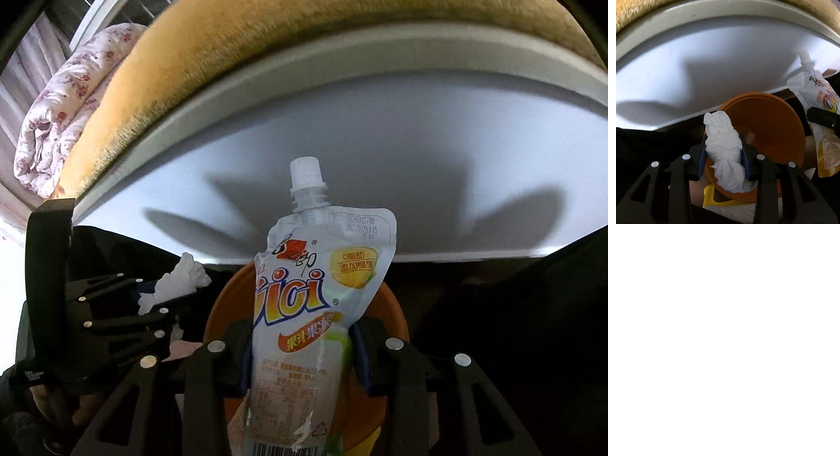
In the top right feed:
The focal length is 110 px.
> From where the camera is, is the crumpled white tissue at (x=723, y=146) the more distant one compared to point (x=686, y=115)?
no
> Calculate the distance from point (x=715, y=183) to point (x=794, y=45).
32.2 cm
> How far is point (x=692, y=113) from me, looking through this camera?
36.5 cm
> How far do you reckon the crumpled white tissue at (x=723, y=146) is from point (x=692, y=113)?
30.2 cm
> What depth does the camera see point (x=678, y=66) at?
14.0 cm
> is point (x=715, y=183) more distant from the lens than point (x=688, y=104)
no
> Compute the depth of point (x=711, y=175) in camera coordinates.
17.3 cm
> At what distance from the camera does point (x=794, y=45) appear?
16.0 cm
